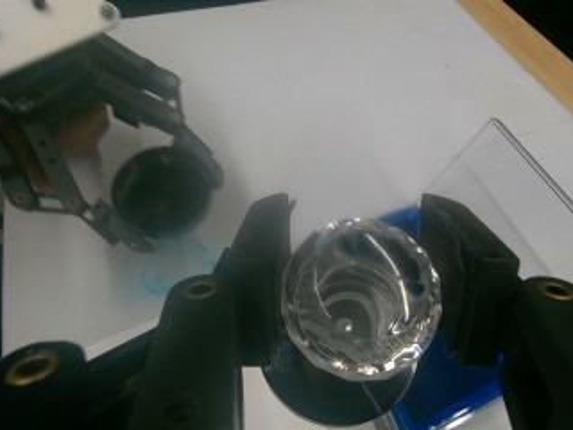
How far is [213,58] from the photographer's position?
0.391 meters

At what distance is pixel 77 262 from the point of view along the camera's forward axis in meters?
0.273

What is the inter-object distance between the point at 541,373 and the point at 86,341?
0.252m

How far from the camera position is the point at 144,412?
0.049 meters

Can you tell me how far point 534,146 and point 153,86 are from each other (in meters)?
0.324

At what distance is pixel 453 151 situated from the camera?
0.332m

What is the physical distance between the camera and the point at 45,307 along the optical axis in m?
0.256

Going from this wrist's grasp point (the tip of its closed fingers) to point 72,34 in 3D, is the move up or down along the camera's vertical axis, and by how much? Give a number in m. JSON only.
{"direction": "up", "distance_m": 0.080}

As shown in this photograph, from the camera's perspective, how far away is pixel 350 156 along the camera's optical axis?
0.326 metres

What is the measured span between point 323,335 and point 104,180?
0.277 meters

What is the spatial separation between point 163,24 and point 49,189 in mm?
273

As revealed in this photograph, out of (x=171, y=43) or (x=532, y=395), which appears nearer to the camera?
(x=532, y=395)

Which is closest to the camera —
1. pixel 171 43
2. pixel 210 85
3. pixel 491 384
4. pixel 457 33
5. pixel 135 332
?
pixel 491 384

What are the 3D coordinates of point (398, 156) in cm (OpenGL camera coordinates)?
(9.7, 5.0, -32.8)

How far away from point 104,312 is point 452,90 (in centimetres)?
35.7

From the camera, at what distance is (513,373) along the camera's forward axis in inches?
2.63

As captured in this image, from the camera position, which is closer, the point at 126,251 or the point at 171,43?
the point at 126,251

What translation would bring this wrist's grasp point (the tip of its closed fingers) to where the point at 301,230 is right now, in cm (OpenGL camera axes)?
(-0.8, -0.5, -17.6)

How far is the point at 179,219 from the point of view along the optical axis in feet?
0.732

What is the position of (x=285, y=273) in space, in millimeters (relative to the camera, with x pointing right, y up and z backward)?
(0, -13, -85)

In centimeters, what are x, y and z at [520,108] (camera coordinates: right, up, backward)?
(23.2, 10.6, -36.5)

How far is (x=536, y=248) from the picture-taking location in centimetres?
28.0

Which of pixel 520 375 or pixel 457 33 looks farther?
pixel 457 33

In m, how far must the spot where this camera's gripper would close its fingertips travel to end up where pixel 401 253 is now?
0.028

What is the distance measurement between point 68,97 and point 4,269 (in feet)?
0.430

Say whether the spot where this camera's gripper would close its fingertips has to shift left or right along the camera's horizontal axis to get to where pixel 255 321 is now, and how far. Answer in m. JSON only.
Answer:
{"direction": "left", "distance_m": 0.026}

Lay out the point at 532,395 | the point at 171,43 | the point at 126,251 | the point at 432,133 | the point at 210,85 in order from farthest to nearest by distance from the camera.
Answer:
the point at 171,43 → the point at 210,85 → the point at 432,133 → the point at 126,251 → the point at 532,395
